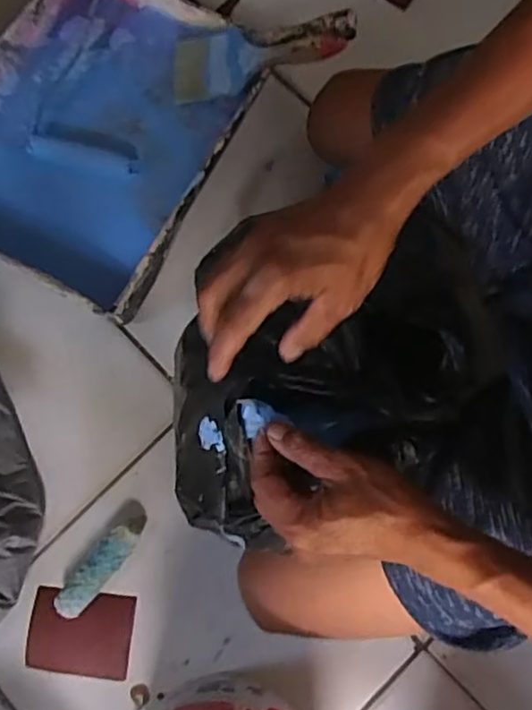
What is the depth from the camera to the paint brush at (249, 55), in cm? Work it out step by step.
Edge pixels: (172, 71), (355, 36)
Physical span parallel to the image plane ≈ 19.7 cm
Apparent span = √((355 - 172)² + (71 - 36)²) = 186 px
Focal length ≈ 640 px
Distance = focal length × physical span / apparent span = 640 × 19.7 / 186 = 67.8 cm
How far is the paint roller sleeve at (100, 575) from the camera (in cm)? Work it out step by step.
Edge pixels: (129, 526), (58, 614)
Physical span parallel to the image plane ≈ 11.1 cm
Apparent span = √((129 - 58)² + (614 - 526)²) = 113 px
Distance = focal length × physical span / apparent span = 640 × 11.1 / 113 = 62.9 cm
